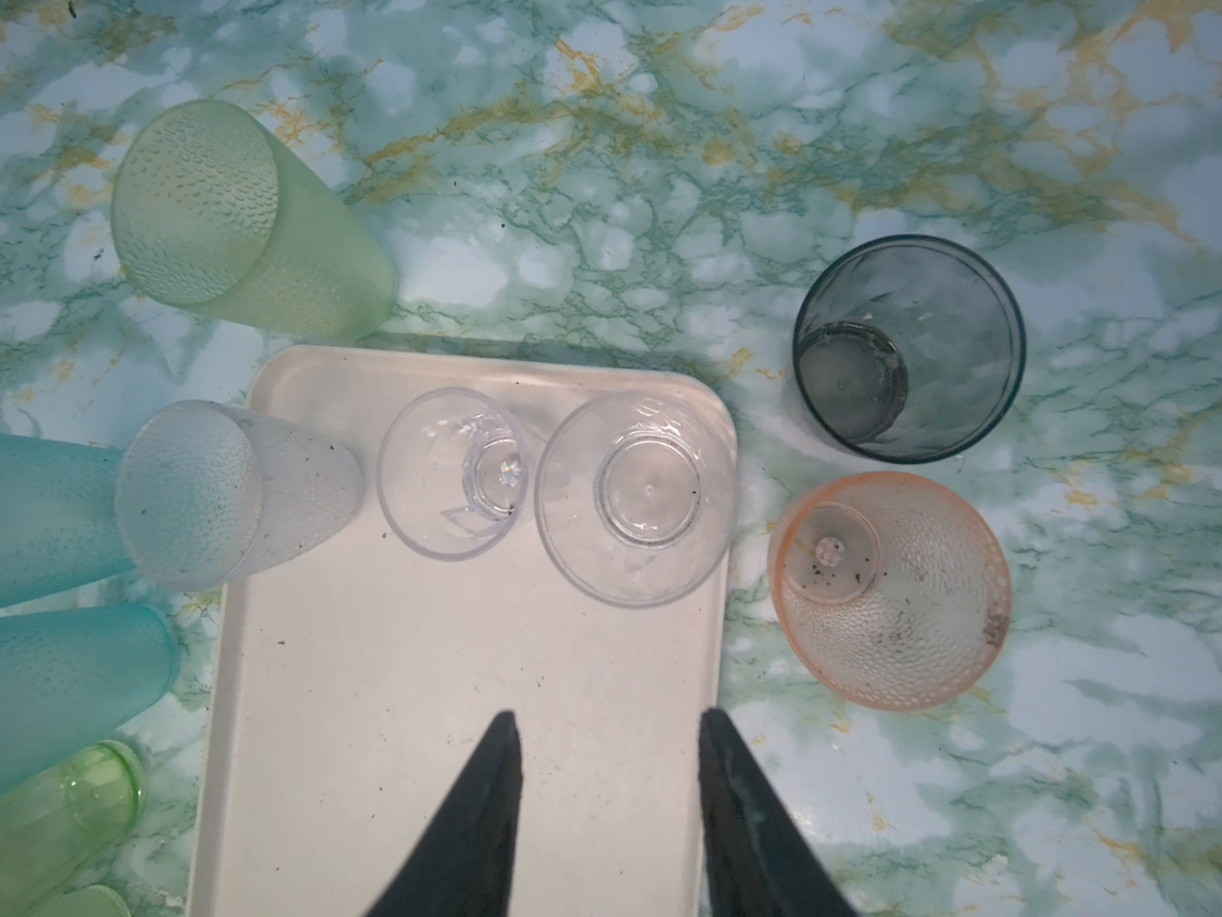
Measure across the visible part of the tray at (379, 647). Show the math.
True size: about 27.3 cm
Opposite edges: (221, 628), (717, 666)
Size in pixels = sqrt((717 - 221)^2 + (666 - 628)^2) = 497 px
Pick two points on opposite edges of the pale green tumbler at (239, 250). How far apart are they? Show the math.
True size: about 7.1 cm
Opposite edges: (187, 309), (311, 171)
Size in pixels = sqrt((311 - 187)^2 + (309 - 171)^2) = 186 px
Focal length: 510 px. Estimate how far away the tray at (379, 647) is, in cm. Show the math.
Depth = focal length * true size / size in pixels = 510 * 27.3 / 497 = 28.0 cm
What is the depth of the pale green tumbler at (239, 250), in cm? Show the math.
Depth = focal length * true size / size in pixels = 510 * 7.1 / 186 = 19.5 cm
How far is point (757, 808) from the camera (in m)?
0.070
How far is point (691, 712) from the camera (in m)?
0.252
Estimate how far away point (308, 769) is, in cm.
28.3
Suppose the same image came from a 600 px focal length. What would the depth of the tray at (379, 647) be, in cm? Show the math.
Depth = focal length * true size / size in pixels = 600 * 27.3 / 497 = 33.0 cm
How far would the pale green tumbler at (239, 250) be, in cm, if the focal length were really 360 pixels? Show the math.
Depth = focal length * true size / size in pixels = 360 * 7.1 / 186 = 13.7 cm
